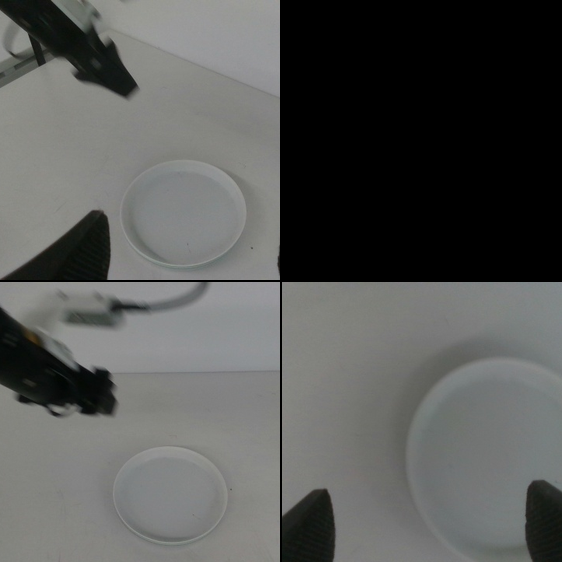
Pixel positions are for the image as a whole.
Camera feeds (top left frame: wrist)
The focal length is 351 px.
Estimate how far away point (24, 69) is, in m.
0.887
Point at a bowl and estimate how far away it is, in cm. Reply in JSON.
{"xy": [184, 211], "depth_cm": 53.6}
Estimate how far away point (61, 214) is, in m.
0.543
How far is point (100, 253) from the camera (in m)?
0.104
